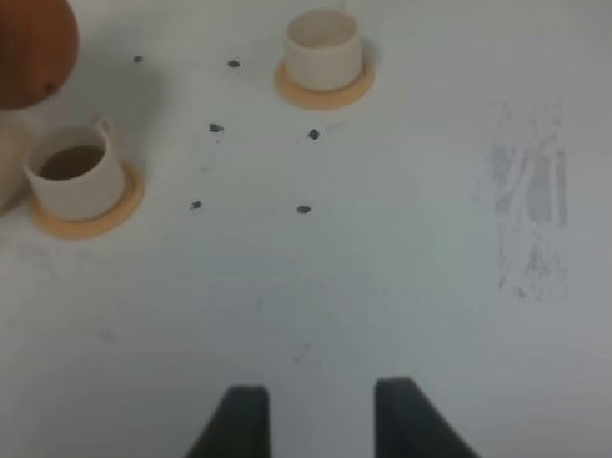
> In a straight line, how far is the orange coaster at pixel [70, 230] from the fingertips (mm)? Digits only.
321
